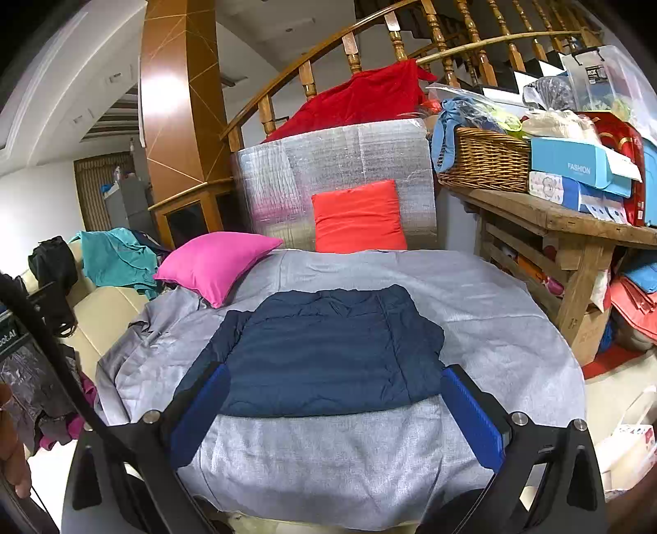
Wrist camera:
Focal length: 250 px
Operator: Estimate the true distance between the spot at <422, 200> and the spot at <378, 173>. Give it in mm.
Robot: approx 246 mm
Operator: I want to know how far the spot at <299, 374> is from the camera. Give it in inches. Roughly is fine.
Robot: Around 15 in.
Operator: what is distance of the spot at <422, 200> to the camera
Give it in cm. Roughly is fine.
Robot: Its depth is about 111 cm.
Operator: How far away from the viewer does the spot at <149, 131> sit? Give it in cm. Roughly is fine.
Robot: 90 cm or so.
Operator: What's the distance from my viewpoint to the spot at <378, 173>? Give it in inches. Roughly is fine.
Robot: The spot at <378, 173> sits about 43 in away.
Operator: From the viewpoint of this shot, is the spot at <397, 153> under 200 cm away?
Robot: yes
